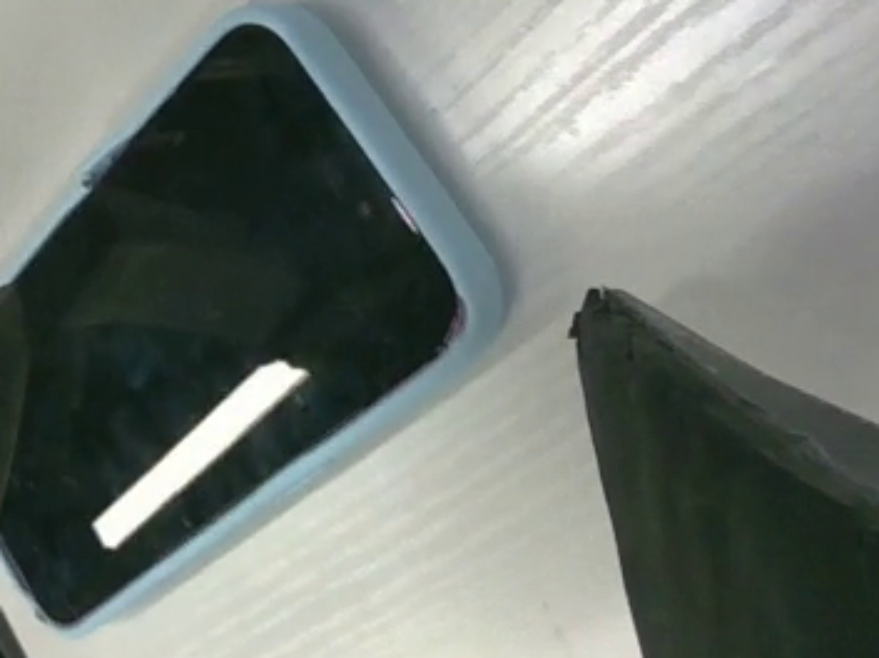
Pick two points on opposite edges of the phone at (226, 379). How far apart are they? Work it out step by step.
Real size ≈ 7.7 cm
Edges: (82, 176), (305, 489)
Apparent size = √((305 − 82)² + (489 − 176)²) = 384 px
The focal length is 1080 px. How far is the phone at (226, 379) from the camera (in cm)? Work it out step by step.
Depth = focal length × real size / apparent size = 1080 × 7.7 / 384 = 21.7 cm
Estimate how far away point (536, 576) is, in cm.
18.3
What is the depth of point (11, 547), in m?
0.253
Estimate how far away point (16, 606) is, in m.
0.274
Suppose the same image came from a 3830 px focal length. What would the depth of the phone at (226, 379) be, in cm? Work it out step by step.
Depth = focal length × real size / apparent size = 3830 × 7.7 / 384 = 76.8 cm
